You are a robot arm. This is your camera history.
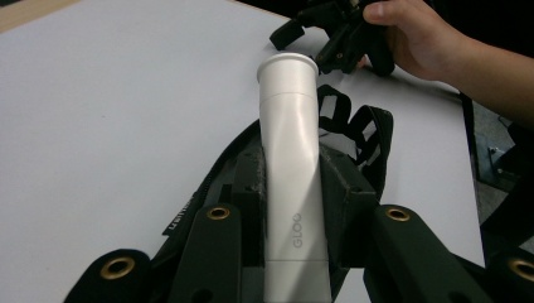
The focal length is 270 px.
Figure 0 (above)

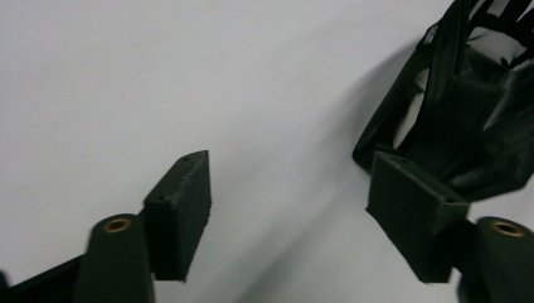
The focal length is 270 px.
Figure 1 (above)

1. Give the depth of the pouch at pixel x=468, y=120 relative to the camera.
0.112m
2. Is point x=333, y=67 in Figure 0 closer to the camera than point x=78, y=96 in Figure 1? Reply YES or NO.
NO
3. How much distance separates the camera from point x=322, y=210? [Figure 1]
0.154m
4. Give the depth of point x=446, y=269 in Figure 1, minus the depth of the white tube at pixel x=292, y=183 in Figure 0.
-0.026m
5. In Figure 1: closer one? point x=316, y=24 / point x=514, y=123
point x=514, y=123
